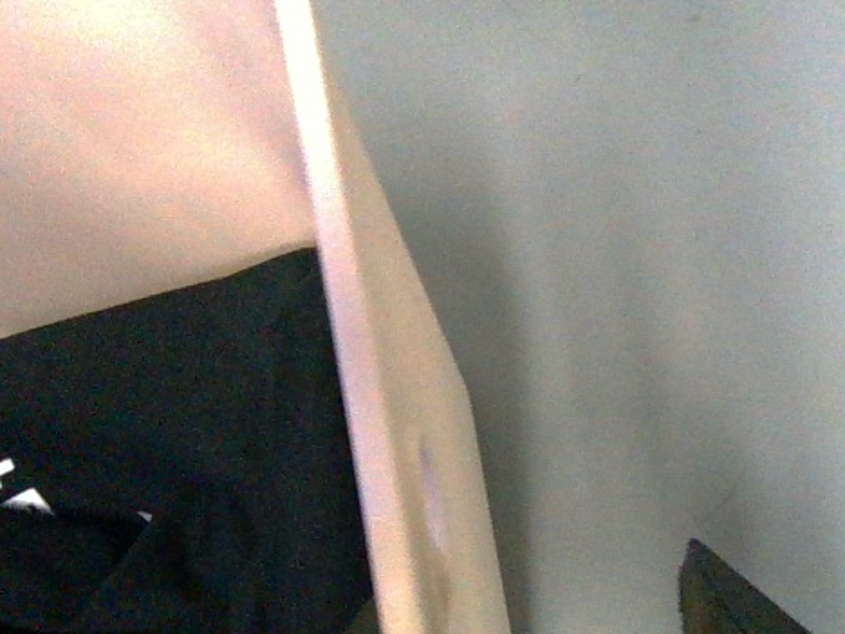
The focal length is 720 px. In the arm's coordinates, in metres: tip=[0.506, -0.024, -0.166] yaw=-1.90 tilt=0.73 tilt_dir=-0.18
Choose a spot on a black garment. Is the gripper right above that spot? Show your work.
Black garment: at (105, 557)
Where the gripper would land: (562, 552)
Error right in the picture ≈ -0.156 m
Error up in the picture ≈ -0.005 m
Picture right, in the arm's axes = (cos(yaw), sin(yaw)) = (cos(-1.90), sin(-1.90)) = (-0.323, -0.946)
Picture up, in the arm's axes = (-sin(yaw), cos(yaw)) = (0.946, -0.323)
Move = error right × picture right + error up × picture up = -0.156 × (-0.323, -0.946) + (-0.005) × (0.946, -0.323) = (0.046, 0.149) m
Target = tip + move = (0.506, -0.024) + (0.046, 0.149) = (0.552, 0.125) m
Distance to move = √(0.046² + 0.149²) = 0.156 m
Lined up (within 0.02 m)? 0.156 ≥ 0.02, so no
